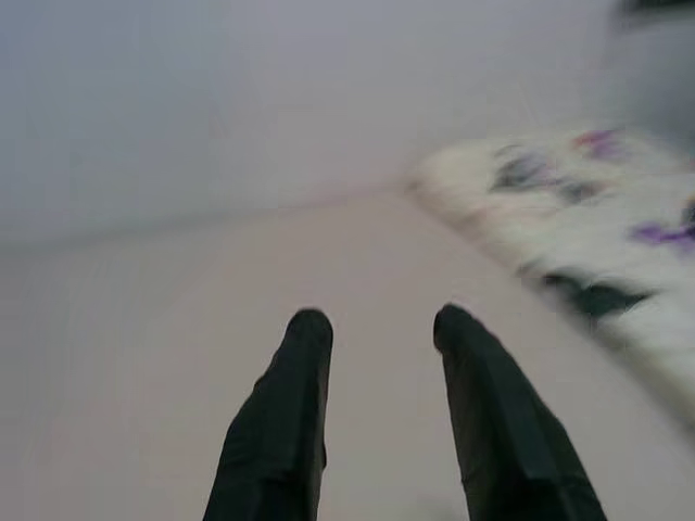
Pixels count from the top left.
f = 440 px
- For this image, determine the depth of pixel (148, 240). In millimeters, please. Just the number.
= 834
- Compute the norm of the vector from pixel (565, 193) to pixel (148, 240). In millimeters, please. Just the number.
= 794
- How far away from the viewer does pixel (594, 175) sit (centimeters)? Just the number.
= 91
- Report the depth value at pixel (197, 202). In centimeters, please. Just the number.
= 89
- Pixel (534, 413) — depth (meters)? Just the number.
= 0.07
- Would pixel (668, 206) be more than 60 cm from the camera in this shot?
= Yep
